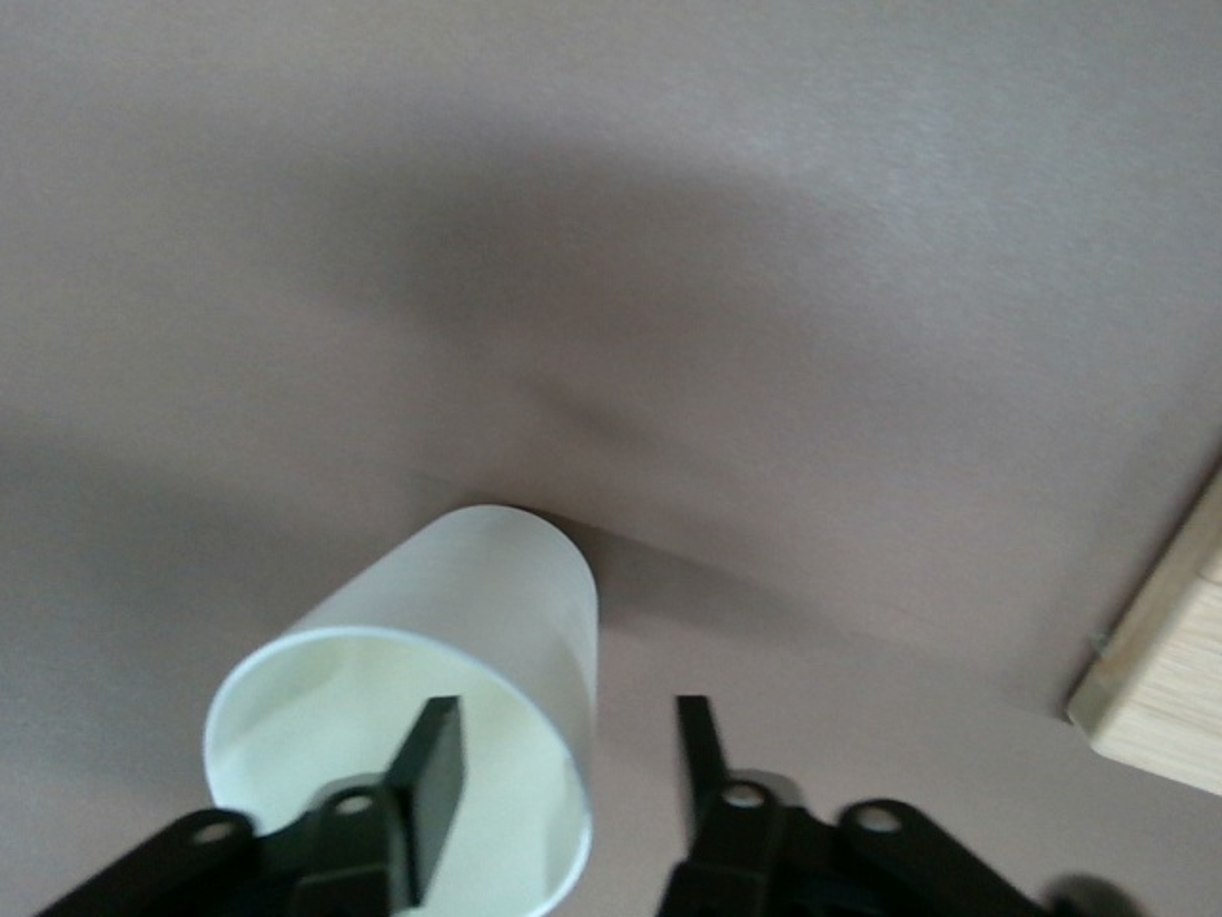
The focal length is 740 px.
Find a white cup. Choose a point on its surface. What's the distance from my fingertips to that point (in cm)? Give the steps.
Where the fingertips would meet: pixel (566, 730), depth ~ 16.4 cm
White cup: pixel (478, 610), depth ~ 14.5 cm
Ahead = object depth - fingertip depth = 14.5 - 16.4 = -1.9 cm
Right of the fingertips ~ -1.6 cm
Down from the fingertips ~ -3.1 cm
Total distance = sqrt(ahead**2 + right**2 + down**2) = sqrt((-1.9)**2 + (-1.6)**2 + (-3.1)**2) = 4.0 cm
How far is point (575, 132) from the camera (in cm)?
16.8
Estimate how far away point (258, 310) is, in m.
0.190
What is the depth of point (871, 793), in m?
0.219
